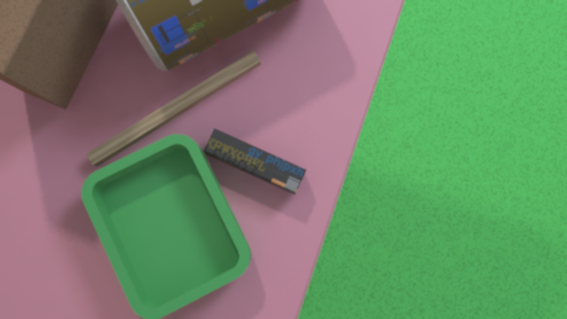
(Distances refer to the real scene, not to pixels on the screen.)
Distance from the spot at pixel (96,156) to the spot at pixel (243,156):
9.5 cm
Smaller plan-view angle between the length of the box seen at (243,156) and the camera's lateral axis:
24°
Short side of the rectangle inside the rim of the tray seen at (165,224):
6.3 cm
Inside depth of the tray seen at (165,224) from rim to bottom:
1.5 cm
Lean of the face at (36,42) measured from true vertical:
0°
